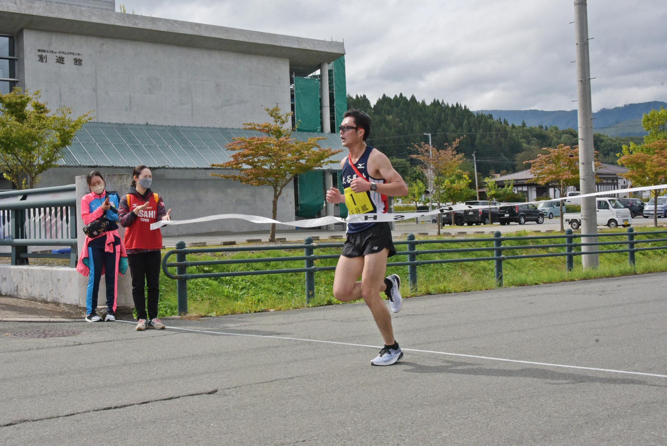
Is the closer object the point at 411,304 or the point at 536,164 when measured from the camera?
the point at 411,304

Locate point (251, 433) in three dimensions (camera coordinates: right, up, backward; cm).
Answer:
(-47, -122, -374)

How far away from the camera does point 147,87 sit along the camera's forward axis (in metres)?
36.1

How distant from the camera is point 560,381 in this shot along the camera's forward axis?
484cm

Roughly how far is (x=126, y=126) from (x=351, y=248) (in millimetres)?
31852

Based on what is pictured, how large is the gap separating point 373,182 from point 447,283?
25.7ft

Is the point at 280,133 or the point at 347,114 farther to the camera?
the point at 280,133

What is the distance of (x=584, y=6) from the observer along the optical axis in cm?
1502

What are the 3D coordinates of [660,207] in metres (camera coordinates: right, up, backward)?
(26.33, 1.22, -52.12)

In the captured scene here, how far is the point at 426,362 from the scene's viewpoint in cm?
562

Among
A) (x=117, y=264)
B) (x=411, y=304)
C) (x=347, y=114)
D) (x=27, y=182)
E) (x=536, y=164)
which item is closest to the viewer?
(x=347, y=114)

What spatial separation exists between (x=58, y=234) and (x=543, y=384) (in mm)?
7462

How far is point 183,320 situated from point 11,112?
21.6m

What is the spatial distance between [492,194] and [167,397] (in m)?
64.0

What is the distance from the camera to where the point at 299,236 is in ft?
110

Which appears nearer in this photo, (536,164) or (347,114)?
(347,114)

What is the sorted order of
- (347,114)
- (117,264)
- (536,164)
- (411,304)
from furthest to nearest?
(536,164) → (411,304) → (117,264) → (347,114)

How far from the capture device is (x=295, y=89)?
42.8 meters

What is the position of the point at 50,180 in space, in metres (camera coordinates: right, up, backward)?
(-14.09, 2.12, -32.25)

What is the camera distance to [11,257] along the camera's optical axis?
1116 cm

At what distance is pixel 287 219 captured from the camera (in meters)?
41.4

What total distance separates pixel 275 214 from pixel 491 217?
18.9 metres

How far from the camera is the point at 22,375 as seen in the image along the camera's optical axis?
5.38 meters
